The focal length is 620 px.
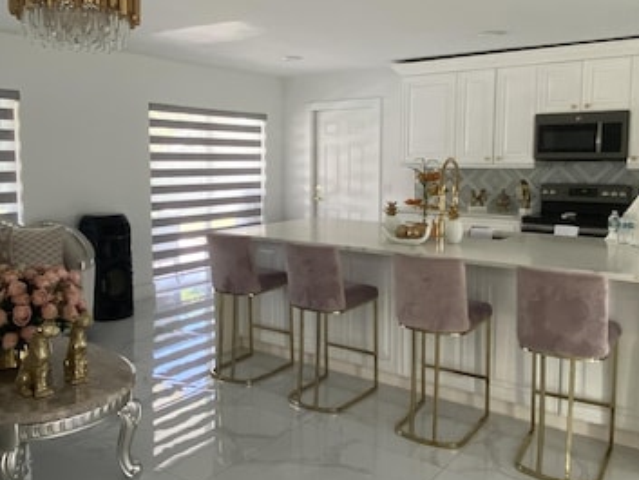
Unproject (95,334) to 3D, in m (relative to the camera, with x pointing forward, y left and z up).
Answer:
(5.03, 1.84, -0.77)

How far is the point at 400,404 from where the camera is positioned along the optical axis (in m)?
3.67

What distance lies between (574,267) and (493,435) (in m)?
1.03

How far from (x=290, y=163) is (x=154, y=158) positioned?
1.96 metres

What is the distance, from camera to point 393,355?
3902 mm

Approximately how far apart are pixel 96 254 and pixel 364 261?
2.64m

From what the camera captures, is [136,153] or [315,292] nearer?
[315,292]

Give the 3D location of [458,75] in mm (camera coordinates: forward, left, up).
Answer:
(5941, -1346, 1602)

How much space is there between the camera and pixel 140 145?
5972mm

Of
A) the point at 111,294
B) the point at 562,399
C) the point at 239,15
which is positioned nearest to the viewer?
the point at 562,399

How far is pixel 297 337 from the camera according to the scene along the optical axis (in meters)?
4.37

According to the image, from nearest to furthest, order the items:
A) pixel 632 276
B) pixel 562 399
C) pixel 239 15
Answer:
pixel 632 276 < pixel 562 399 < pixel 239 15

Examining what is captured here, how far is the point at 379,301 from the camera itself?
12.8 ft

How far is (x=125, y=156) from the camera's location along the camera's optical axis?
19.2ft

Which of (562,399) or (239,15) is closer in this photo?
(562,399)

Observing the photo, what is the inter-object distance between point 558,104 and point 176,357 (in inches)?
153

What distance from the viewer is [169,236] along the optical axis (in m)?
6.43

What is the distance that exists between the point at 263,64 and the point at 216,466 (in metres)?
4.58

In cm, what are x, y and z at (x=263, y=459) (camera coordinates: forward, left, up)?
(302, 27, -106)

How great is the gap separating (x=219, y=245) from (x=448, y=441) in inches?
68.9

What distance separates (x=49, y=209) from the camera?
530cm

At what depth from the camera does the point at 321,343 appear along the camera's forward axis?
418 cm

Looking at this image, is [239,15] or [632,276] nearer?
[632,276]
